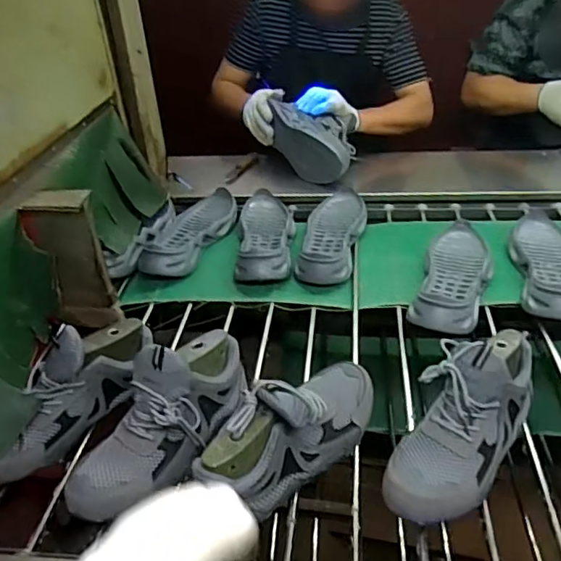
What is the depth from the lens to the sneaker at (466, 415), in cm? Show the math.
Edge pixels: (498, 332), (425, 524)
Real size parallel to the image plane ~ 23.1 cm
Size in pixels = sqrt((498 - 425)**2 + (524 - 332)**2) = 205 px
Focal length ~ 550 px
Distance = focal length * real size / size in pixels = 550 * 23.1 / 205 = 62.0 cm
